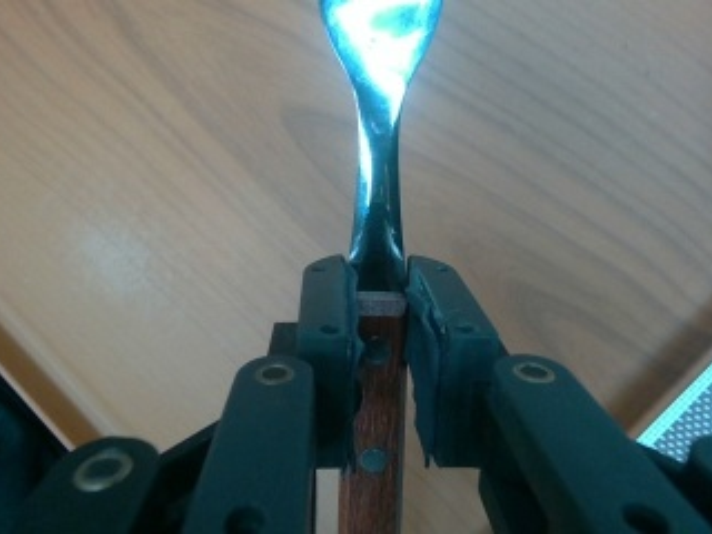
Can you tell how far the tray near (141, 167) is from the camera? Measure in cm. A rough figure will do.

19

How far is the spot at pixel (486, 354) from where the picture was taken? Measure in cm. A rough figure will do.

8

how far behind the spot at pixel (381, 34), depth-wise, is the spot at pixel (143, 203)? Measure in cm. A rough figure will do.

9

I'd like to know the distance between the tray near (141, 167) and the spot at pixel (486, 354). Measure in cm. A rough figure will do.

16

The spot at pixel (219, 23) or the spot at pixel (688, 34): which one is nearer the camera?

spot at pixel (688, 34)

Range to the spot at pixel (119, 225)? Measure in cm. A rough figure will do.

19

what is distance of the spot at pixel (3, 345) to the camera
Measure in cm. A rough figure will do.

19

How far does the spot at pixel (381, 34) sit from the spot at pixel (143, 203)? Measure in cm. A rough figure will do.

13

